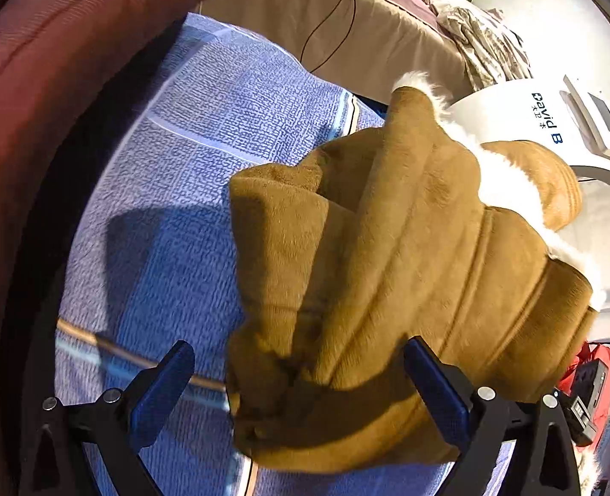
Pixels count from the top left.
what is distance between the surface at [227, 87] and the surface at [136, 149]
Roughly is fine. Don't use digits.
Ninety-one millimetres
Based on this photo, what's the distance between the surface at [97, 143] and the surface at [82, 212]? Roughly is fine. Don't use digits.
Forty-seven millimetres
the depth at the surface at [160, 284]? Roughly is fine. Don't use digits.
One hundred forty-nine millimetres
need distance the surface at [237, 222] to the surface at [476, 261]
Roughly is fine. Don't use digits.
One hundred thirty-eight millimetres
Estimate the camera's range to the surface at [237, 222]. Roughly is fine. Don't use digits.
One hundred forty-three millimetres
